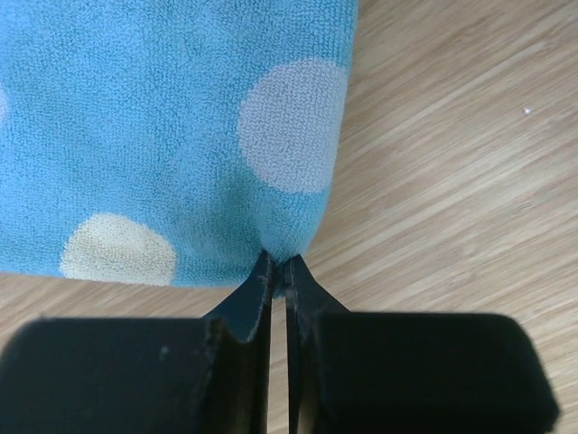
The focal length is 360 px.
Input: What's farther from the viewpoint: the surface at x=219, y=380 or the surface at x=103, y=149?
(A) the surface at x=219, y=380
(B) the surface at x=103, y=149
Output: B
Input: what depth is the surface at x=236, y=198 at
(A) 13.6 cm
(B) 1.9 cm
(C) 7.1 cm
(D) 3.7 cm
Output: A
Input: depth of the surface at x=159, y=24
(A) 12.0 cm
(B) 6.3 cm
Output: A
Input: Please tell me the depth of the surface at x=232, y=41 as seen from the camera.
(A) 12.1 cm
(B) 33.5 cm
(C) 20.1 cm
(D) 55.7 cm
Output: A
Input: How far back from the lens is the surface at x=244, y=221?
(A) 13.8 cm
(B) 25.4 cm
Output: A
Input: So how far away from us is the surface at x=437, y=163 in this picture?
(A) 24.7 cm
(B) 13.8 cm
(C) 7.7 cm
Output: B
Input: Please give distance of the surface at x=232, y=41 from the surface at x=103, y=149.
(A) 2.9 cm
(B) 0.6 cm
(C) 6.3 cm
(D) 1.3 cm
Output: C
